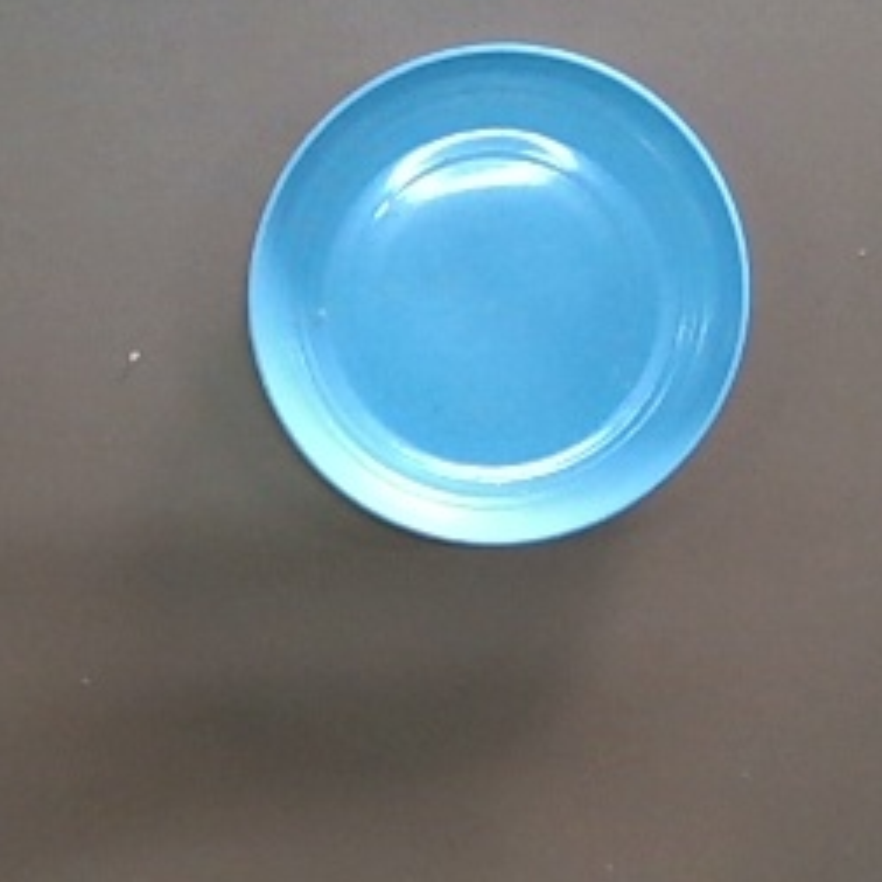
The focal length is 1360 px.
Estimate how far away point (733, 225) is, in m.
0.529
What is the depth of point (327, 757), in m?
0.596
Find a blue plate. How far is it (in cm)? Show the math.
Pixel: (502, 250)
Endpoints: (250, 295), (747, 295)
Apparent size = 747 - 250 = 497 px
Real size ~ 19.7 cm
Depth = focal length * real size / apparent size = 1360 * 19.7 / 497 = 53.9 cm
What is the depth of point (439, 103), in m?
0.538
